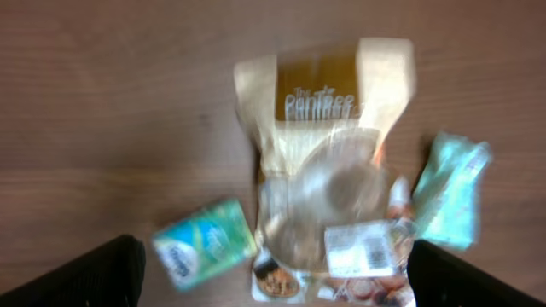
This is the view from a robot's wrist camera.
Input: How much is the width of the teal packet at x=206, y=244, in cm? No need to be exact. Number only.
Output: 7
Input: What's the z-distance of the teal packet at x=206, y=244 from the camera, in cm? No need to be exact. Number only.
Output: 23
